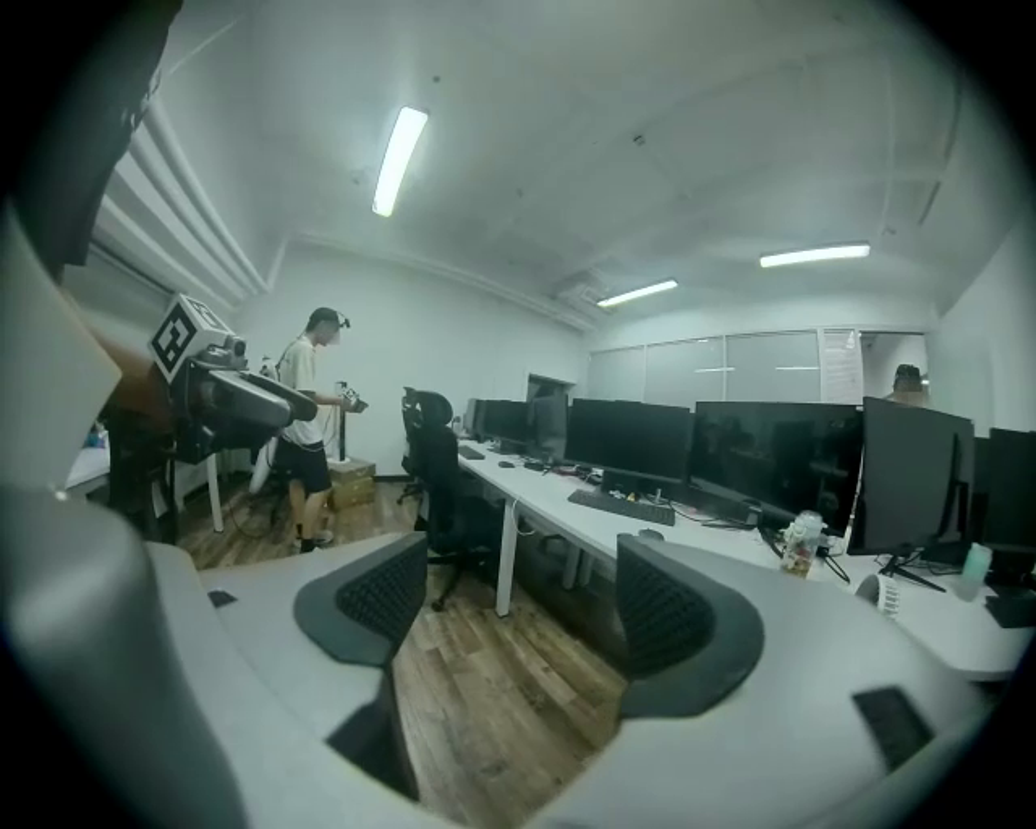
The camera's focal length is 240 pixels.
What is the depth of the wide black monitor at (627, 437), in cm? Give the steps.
Real size ~ 31.4 cm
Edge pixels: (624, 472), (632, 402)
Size in pixels = sqrt((632 - 624)**2 + (472 - 402)**2) = 70 px
Depth = focal length * real size / size in pixels = 240 * 31.4 / 70 = 107.7 cm
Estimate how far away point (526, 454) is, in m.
1.89
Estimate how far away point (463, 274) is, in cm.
301.4
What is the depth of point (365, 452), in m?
2.65
